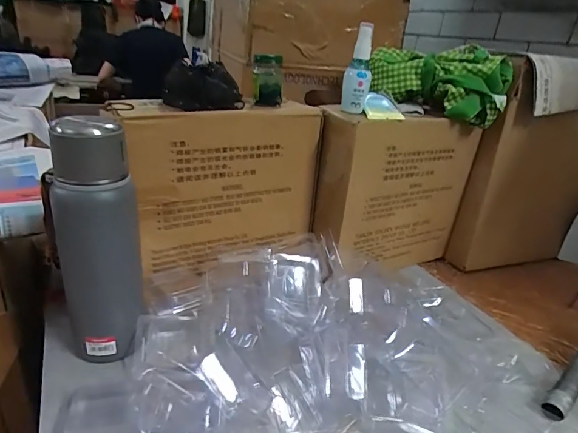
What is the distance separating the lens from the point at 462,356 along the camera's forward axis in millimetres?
516

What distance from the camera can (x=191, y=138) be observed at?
489mm

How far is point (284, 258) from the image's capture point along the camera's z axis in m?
0.572

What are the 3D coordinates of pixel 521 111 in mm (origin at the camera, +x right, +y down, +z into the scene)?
(384, -173, 656)

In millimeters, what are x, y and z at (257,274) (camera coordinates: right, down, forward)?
(-45, 81, 557)

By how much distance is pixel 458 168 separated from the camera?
0.689 metres

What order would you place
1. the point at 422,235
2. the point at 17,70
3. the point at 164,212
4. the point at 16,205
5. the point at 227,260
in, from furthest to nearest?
the point at 17,70, the point at 422,235, the point at 227,260, the point at 164,212, the point at 16,205

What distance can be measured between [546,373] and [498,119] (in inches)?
15.16

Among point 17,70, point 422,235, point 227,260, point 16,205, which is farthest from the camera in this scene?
point 17,70

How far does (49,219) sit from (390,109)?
48.4 centimetres

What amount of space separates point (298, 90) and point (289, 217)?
0.958 feet

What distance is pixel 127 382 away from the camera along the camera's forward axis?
1.426ft

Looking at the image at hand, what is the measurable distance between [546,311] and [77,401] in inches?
27.89

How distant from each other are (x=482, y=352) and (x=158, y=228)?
0.464m

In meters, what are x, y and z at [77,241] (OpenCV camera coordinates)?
(-0.229, 0.027, 0.429)

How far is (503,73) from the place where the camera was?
598mm

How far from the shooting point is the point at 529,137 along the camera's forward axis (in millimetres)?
699

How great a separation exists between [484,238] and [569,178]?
9.29 inches

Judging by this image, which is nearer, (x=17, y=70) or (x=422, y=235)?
(x=422, y=235)

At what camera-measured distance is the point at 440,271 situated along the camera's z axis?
2.497 ft

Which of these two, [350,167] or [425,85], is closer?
[350,167]

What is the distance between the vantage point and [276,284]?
0.568m

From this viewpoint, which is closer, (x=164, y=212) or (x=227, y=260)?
(x=164, y=212)
